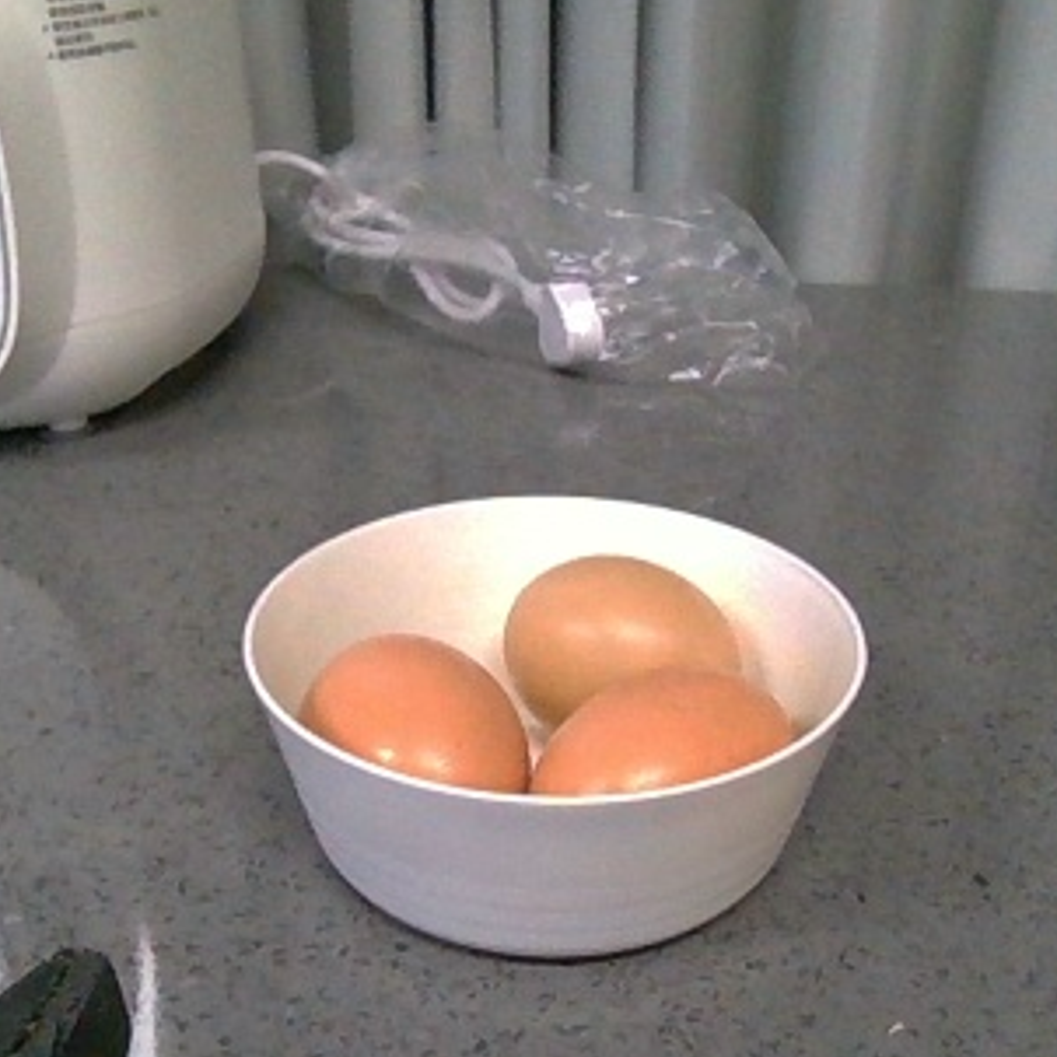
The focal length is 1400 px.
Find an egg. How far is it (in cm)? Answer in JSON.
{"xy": [404, 701], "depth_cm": 25.5}
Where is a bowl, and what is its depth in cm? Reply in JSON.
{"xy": [491, 873], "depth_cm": 23.5}
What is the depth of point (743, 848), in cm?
24.6
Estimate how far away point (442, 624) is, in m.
0.314
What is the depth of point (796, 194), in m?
0.676
